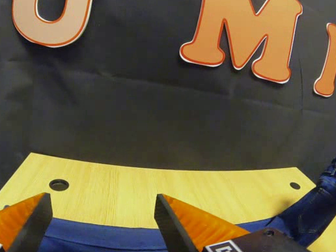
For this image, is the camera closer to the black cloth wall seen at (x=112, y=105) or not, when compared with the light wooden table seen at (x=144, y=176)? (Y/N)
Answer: Y
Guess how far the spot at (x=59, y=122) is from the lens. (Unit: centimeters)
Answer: About 46.7 centimeters
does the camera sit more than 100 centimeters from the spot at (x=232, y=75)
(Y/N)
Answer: N
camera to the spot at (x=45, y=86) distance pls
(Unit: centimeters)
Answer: About 40.4 centimeters
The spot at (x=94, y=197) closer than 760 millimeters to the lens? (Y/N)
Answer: Y
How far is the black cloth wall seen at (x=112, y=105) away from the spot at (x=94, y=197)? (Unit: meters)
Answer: About 0.258 meters
